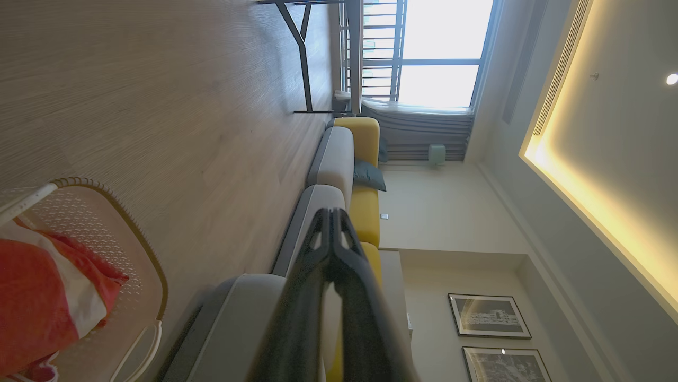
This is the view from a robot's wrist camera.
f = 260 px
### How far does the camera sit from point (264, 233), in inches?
About 50.9 inches

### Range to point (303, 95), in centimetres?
About 198.9 centimetres

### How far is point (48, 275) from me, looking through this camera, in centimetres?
About 31.4 centimetres

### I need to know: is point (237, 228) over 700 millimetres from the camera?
Yep

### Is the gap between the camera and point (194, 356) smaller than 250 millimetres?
Nope

